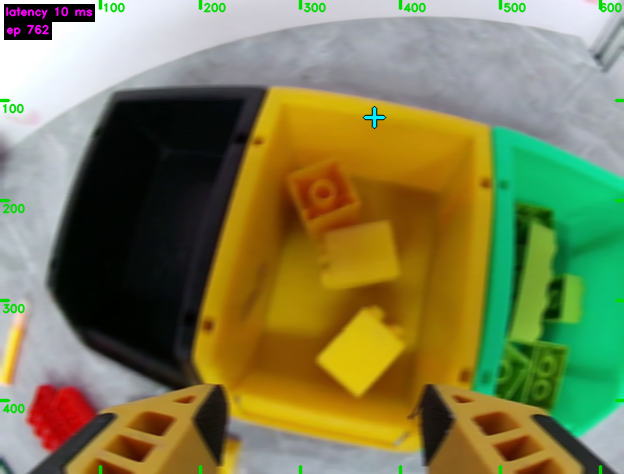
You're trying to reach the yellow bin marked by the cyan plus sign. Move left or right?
right
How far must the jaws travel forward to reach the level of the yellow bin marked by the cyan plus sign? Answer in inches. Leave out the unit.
4.3
